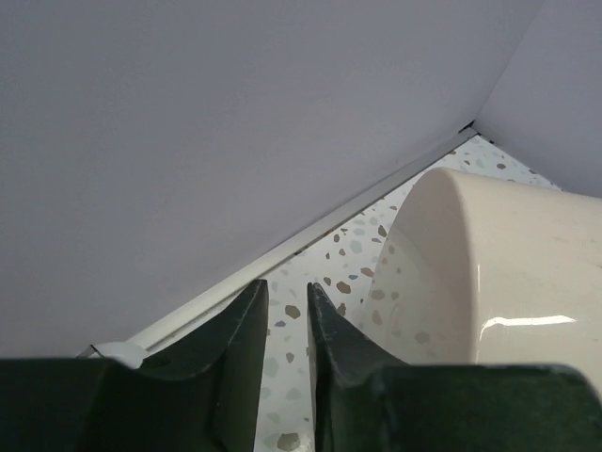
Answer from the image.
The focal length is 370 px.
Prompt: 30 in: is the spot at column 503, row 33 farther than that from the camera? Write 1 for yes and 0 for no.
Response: 0

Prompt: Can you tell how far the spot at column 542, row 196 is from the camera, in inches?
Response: The spot at column 542, row 196 sits about 8.6 in away.

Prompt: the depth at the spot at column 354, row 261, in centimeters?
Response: Maybe 47.1 cm.

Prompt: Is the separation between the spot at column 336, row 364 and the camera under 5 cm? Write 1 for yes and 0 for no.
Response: 0

